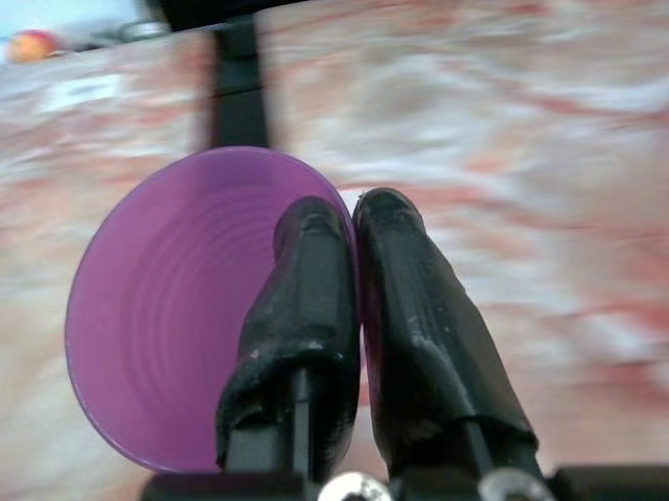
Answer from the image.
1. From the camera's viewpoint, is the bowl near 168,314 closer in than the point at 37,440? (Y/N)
Y
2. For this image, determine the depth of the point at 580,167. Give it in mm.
It's about 285 millimeters away.
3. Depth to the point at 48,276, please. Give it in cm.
It's 28.6 centimeters away.
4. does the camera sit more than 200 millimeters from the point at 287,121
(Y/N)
Y
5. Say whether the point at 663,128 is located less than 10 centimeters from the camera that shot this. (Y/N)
N
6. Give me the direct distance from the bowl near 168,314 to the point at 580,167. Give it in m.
Close to 0.282 meters.
